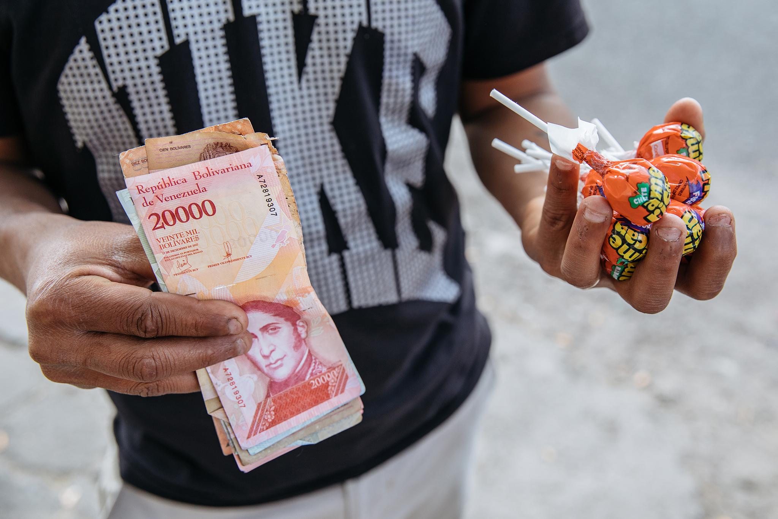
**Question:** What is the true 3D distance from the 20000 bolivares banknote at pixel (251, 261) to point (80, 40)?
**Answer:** About 14.4 cm.

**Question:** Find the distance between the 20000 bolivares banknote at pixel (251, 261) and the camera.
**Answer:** About 41.5 cm from the camera.

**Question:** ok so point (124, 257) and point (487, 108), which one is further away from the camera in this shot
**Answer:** It would be point (487, 108).

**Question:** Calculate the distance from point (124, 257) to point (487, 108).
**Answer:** Somewhere around 29.2 cm.

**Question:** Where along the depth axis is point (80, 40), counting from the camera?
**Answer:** 43.0 cm, roughly.

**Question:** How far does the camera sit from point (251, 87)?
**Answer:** About 45.0 cm from the camera.

